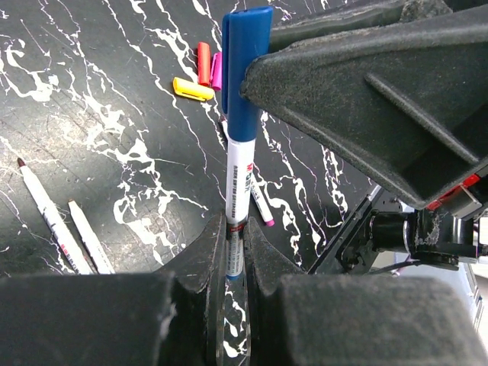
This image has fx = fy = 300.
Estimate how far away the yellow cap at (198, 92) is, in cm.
30.0
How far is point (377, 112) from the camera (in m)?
0.10
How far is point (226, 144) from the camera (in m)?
0.32
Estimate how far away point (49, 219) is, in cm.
21.2
